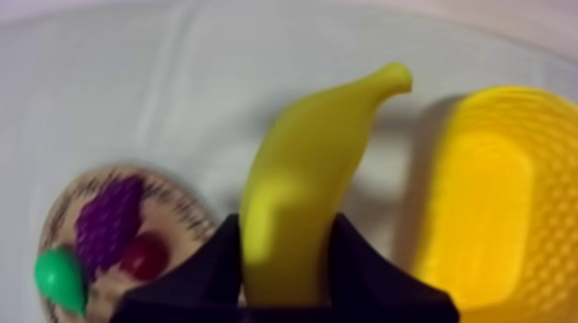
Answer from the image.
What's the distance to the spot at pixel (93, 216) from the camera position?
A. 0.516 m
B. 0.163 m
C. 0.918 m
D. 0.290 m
D. 0.290 m
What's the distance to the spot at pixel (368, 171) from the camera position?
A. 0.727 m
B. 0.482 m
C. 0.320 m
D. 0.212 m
C. 0.320 m
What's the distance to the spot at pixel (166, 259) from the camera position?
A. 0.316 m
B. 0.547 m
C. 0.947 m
A. 0.316 m
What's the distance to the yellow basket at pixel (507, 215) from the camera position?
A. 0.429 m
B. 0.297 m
B. 0.297 m
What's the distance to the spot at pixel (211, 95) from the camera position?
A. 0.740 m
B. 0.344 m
B. 0.344 m
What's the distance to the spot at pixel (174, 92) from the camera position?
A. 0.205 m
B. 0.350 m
B. 0.350 m
